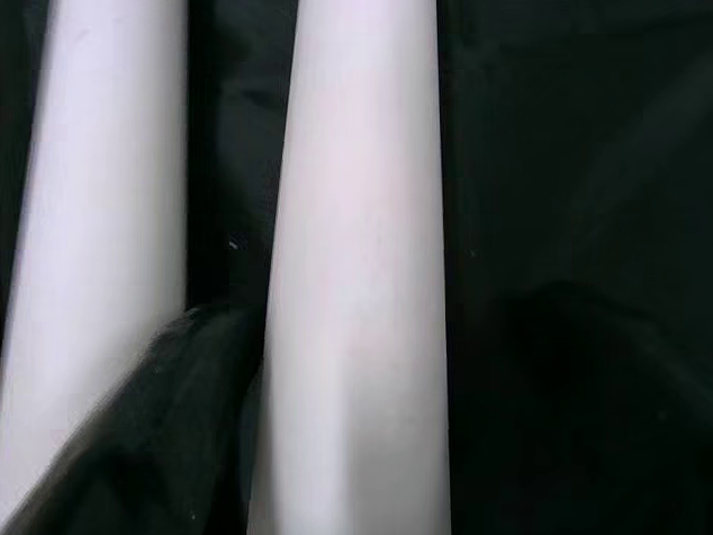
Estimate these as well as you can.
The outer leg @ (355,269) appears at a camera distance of 79 millimeters.
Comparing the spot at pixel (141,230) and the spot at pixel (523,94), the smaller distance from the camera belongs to the spot at pixel (141,230).
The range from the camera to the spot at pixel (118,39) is 92 millimeters.
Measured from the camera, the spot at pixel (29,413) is 76 millimeters away.
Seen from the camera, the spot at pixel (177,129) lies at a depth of 97 millimeters.
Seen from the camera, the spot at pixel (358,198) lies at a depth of 82 millimeters.
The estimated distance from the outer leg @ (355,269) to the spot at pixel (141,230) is 42 millimeters.
